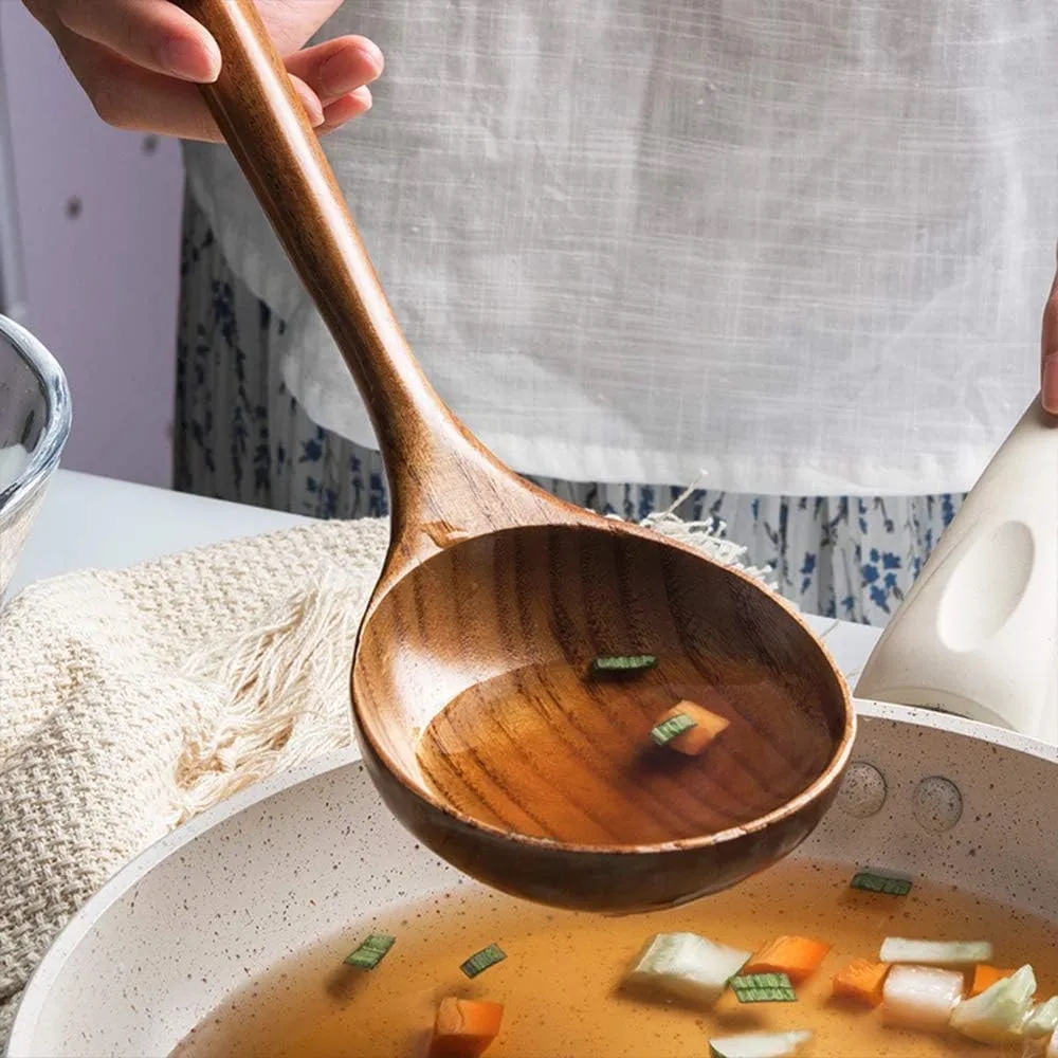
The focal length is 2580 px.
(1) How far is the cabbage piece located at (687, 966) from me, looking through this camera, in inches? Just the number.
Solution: 21.9
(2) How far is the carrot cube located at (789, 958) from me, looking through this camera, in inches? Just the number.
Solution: 22.1
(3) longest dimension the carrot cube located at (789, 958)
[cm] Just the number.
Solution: 2.0
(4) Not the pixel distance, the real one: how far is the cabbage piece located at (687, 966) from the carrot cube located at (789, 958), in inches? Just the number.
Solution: 0.9
